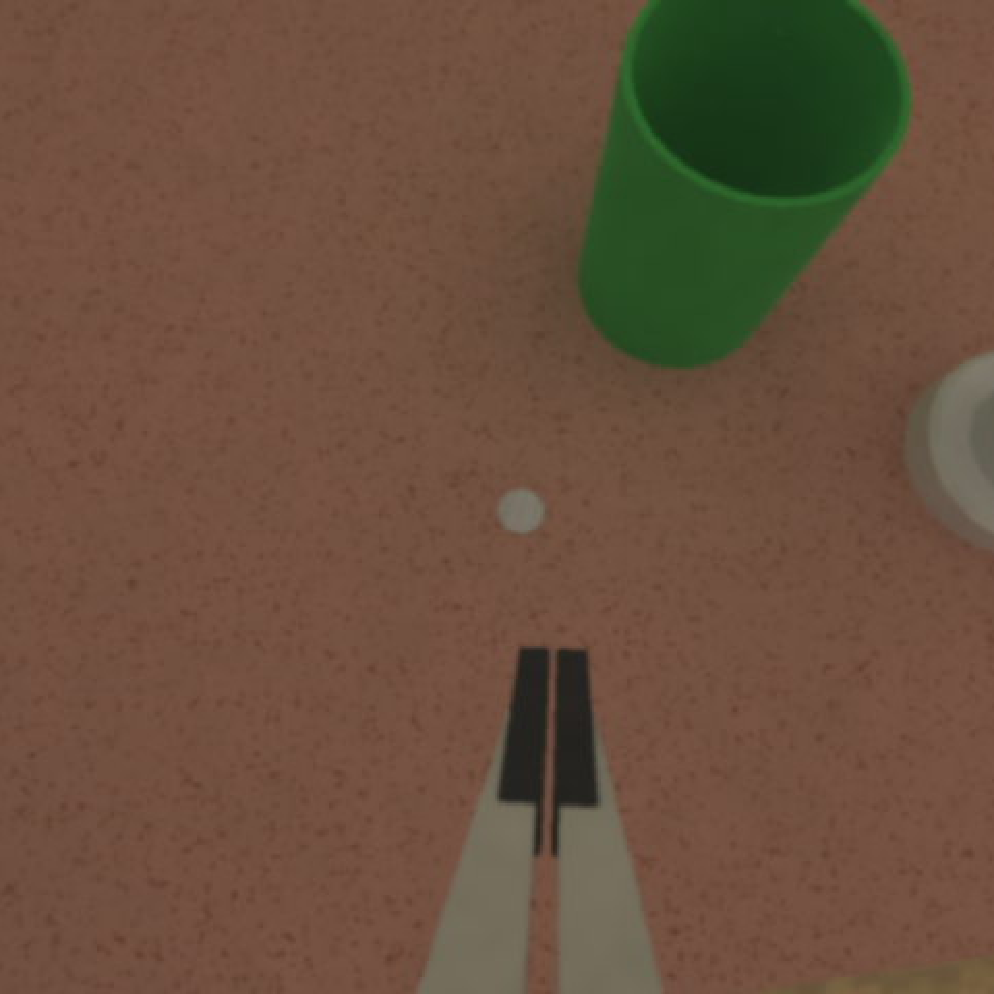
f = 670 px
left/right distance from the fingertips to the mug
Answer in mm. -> right: 75 mm
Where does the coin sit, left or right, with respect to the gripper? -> left
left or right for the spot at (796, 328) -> right
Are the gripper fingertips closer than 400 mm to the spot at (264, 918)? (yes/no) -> yes
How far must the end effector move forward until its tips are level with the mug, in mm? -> 200 mm
